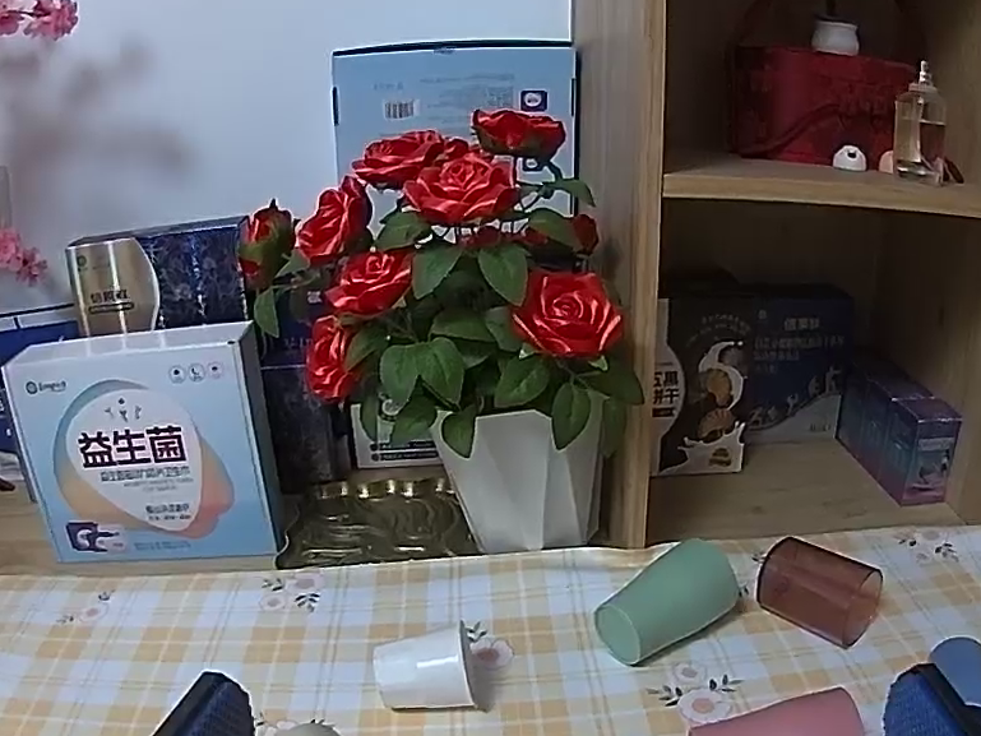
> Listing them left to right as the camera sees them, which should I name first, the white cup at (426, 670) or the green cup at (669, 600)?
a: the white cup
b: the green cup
a
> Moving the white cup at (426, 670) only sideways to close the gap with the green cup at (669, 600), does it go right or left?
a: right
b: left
a
